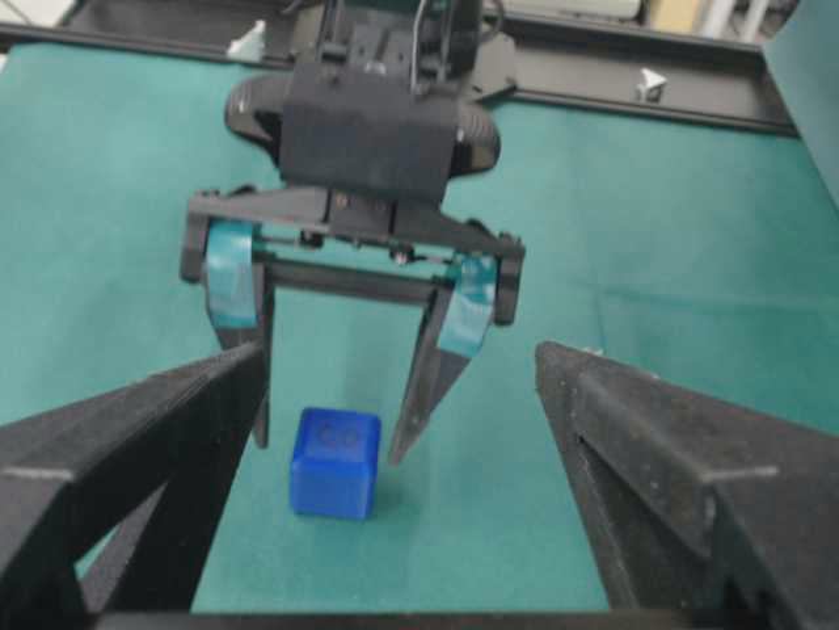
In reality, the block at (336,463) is 4 cm wide.
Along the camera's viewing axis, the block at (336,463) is 39 cm out.
